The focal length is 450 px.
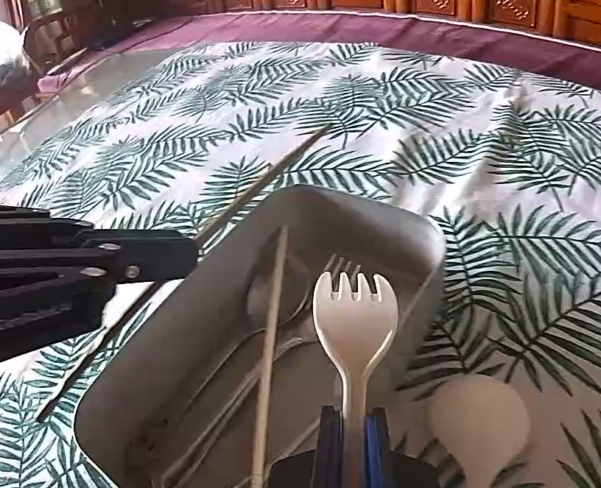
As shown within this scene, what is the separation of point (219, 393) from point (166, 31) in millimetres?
1519

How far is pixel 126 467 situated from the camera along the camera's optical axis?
222mm

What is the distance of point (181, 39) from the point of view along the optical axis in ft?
4.241

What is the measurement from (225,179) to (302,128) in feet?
0.349

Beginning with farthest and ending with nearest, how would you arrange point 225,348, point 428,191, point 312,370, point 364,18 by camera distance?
point 364,18 → point 428,191 → point 225,348 → point 312,370

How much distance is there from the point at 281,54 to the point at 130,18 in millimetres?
1402

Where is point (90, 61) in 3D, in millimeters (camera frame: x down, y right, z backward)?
(-650, -733, -1367)

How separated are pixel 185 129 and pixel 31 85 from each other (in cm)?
146.6

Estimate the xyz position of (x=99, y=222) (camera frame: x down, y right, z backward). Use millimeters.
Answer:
(-26, -196, -414)

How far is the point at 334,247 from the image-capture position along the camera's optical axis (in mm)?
302

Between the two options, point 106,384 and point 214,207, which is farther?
point 214,207

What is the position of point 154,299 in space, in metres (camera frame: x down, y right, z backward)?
(0.038, -0.108, -0.322)

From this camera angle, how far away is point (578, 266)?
0.895ft

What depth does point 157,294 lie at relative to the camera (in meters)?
0.324

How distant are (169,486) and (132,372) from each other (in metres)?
0.065

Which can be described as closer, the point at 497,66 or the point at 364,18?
the point at 497,66

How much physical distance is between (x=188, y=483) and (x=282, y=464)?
0.158m

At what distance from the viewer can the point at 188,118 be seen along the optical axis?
54.4cm

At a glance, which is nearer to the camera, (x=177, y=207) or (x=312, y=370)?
(x=312, y=370)

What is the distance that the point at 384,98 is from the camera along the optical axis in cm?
48.0

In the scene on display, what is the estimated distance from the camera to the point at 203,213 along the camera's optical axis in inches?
15.21

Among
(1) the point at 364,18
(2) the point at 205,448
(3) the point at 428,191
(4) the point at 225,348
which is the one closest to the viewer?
(2) the point at 205,448

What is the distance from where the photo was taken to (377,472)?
8.5 cm
